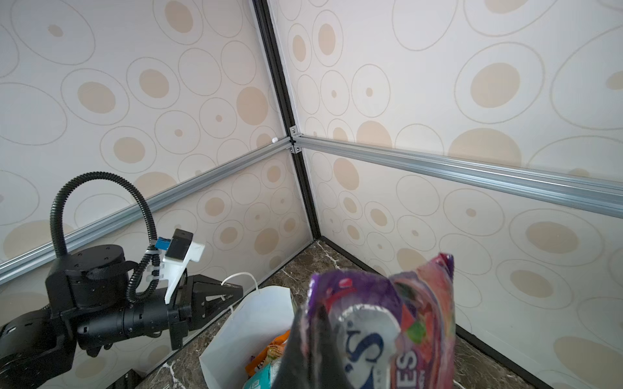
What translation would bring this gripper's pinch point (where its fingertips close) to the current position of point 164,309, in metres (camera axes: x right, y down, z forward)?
(-0.209, 0.105, 0.215)

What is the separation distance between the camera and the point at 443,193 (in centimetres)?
46.4

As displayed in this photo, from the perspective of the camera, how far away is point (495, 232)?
420 millimetres

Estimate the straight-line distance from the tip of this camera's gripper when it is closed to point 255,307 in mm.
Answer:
403

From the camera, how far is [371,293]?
0.300 feet

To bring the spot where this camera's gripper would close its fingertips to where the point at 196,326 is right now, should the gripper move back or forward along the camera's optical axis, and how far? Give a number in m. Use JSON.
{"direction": "forward", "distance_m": 0.243}

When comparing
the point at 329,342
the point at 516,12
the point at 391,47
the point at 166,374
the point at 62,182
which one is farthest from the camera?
the point at 166,374

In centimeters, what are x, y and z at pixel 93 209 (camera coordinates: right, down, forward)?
(-50.2, 3.5, 50.4)

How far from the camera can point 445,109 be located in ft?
1.266

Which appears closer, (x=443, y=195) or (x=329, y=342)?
(x=329, y=342)

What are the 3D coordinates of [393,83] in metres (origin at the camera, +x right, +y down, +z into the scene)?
(0.166, -0.205, 0.436)

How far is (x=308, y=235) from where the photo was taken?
98.9 cm

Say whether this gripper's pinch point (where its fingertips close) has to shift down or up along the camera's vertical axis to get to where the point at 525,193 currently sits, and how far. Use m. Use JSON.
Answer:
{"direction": "up", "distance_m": 0.051}

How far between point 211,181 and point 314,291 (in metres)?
0.617

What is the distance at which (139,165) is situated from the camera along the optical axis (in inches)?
21.14

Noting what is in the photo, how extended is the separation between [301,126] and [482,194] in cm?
52.8

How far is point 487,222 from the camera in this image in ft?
1.385

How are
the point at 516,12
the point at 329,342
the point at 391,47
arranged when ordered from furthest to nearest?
1. the point at 391,47
2. the point at 516,12
3. the point at 329,342

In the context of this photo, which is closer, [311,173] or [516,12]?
[516,12]

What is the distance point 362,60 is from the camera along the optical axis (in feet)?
1.521

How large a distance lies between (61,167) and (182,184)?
0.730 ft

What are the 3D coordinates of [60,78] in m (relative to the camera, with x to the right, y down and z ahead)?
(-0.487, -0.209, 0.423)

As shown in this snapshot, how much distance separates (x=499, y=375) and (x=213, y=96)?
3.043 feet

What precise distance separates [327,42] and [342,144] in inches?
8.93

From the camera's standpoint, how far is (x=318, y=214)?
928mm

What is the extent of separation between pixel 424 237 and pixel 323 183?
14.38 inches

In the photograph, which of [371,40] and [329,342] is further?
[371,40]
